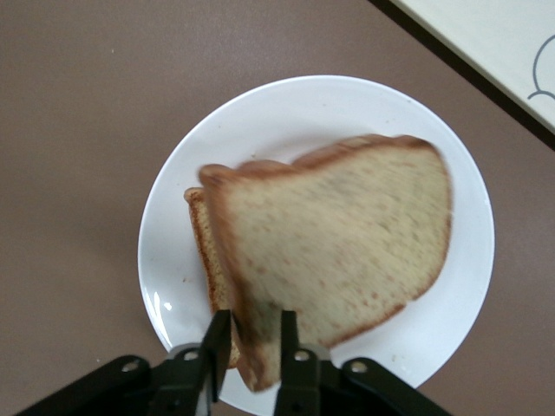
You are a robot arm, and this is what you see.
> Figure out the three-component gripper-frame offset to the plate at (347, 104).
Right: 52 millimetres, then up: 118 millimetres, then forward: 51 millimetres
